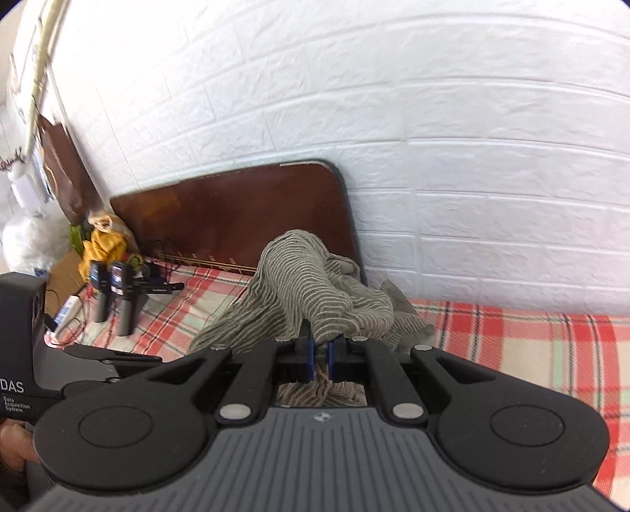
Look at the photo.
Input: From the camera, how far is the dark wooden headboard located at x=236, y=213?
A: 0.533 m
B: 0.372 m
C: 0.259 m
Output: A: 0.533 m
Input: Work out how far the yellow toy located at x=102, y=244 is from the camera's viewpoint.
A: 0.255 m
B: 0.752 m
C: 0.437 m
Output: B: 0.752 m
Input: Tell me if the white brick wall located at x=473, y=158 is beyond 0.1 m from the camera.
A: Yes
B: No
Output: A: Yes
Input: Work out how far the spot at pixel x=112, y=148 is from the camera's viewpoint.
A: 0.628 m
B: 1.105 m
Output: A: 0.628 m
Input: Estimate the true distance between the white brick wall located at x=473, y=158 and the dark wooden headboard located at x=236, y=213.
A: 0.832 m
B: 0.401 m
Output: B: 0.401 m
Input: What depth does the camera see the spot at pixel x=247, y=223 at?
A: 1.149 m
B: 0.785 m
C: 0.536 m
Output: C: 0.536 m
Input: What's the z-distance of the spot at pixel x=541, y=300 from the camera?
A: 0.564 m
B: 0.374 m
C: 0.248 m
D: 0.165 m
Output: B: 0.374 m
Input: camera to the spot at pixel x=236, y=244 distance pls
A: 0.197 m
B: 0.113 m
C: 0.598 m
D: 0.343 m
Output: C: 0.598 m
